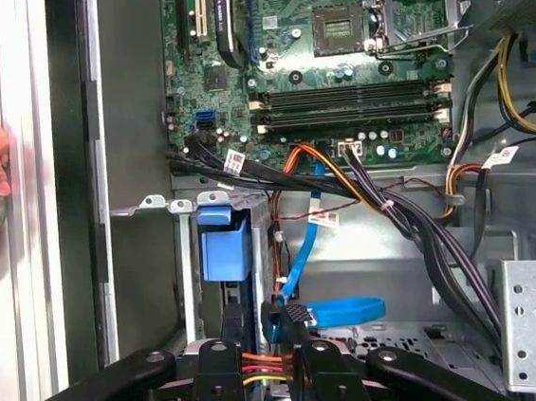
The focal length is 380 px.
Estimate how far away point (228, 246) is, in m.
0.198
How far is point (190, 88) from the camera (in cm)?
34.6
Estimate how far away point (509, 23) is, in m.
0.263
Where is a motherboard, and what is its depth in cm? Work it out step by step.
Location: (313, 45)
Edges: (165, 57), (451, 57)
Apparent size = 451 − 165 = 286 px
True size ≈ 24.6 cm
Depth = focal length × true size ÷ apparent size = 380 × 24.6 ÷ 286 = 32.7 cm
